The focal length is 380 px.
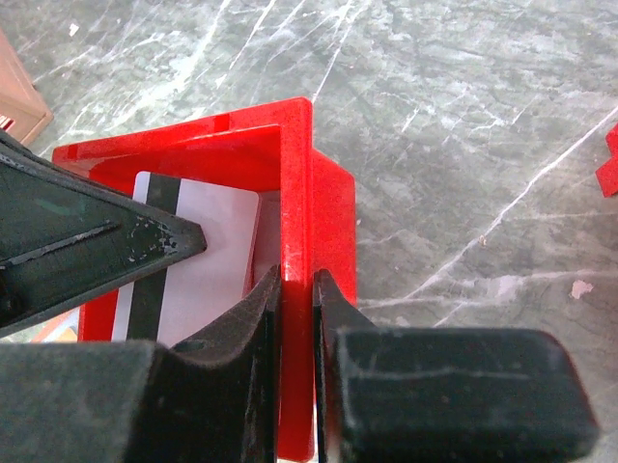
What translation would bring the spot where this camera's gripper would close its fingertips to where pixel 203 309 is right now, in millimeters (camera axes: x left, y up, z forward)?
(46, -18, 17)

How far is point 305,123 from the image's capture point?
0.128 meters

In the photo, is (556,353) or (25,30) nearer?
(556,353)

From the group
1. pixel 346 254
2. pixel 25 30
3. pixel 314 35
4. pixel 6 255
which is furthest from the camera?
pixel 25 30

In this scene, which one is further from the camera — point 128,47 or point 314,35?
point 128,47

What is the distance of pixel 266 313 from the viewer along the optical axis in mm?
98

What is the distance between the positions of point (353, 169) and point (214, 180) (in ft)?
0.274

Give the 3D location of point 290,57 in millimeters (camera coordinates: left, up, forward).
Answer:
(18, 119, 262)

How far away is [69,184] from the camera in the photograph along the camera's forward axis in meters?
0.143

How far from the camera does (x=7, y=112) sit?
30.6cm

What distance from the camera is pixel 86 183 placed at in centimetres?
14.8

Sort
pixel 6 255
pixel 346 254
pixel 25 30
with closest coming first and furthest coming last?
1. pixel 6 255
2. pixel 346 254
3. pixel 25 30

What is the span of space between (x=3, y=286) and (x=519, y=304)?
0.223m

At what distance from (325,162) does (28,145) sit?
31.2cm

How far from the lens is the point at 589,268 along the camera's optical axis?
0.599ft

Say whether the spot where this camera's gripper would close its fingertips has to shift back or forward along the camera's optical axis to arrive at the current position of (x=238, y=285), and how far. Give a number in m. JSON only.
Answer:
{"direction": "forward", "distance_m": 0.020}

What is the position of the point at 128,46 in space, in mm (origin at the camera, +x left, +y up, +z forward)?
(157, 153, 316)

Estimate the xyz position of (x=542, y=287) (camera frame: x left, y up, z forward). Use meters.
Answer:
(-0.112, -0.029, 0.187)

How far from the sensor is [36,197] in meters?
0.141

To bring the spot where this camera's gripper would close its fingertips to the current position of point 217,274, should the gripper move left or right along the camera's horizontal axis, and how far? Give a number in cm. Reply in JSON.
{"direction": "left", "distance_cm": 4.1}

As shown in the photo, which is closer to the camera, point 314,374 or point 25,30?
point 314,374

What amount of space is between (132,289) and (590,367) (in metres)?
0.212

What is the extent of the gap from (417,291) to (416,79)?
0.127m

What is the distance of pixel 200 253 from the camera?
0.167 metres

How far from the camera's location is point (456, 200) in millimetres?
209

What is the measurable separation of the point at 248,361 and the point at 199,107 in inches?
9.90

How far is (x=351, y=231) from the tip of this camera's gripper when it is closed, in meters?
0.055
